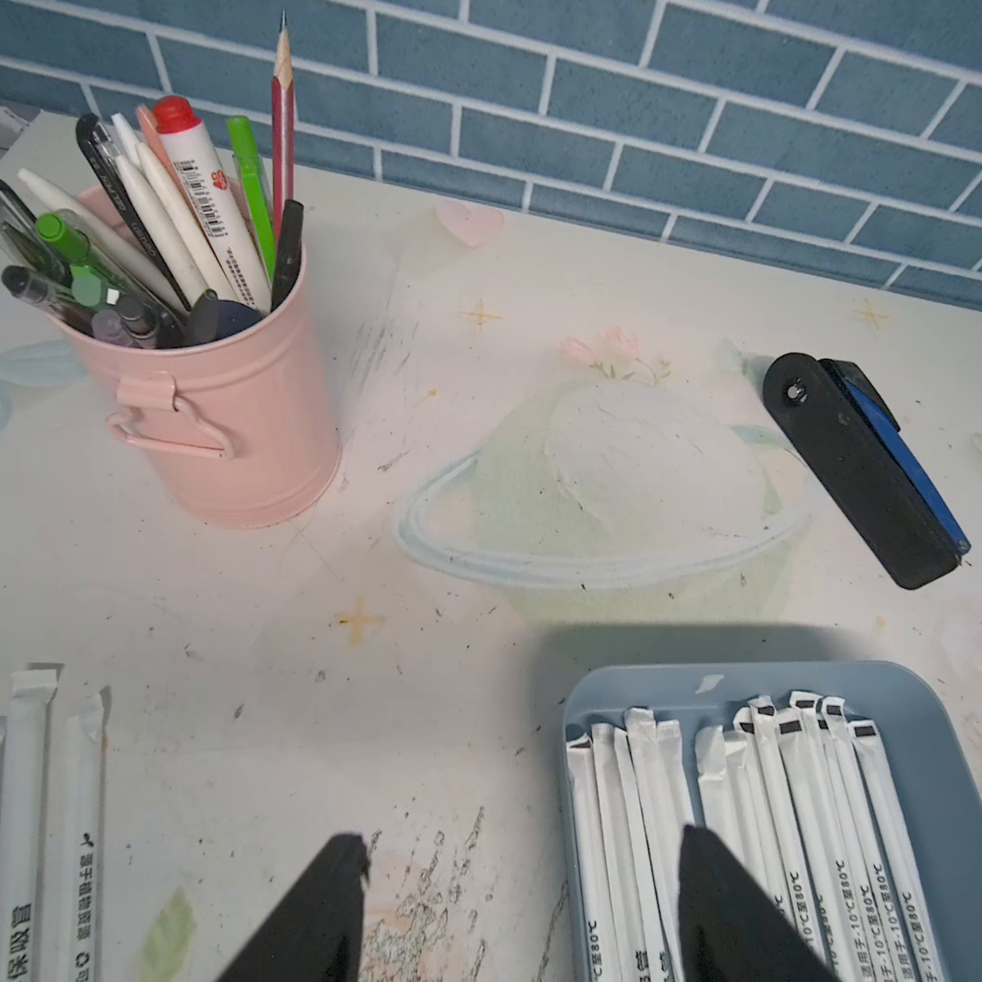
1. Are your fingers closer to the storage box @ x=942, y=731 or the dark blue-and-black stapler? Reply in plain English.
Closest is the storage box.
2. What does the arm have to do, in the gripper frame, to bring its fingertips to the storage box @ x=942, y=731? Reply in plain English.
Move 20.4 cm to the right, 11.4 cm down and 13.2 cm forward.
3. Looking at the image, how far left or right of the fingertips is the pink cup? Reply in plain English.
Maybe 11.6 cm to the left.
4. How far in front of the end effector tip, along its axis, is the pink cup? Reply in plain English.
Roughly 15.2 cm ahead of the tips.
